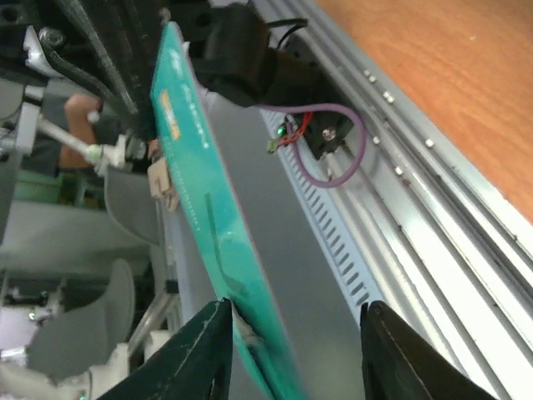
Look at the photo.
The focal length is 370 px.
the teal card at [188, 143] sideways distance from gripper ... left 2.4 cm
TCP to the teal card at [188, 143] along tool axis ... 0.7 cm
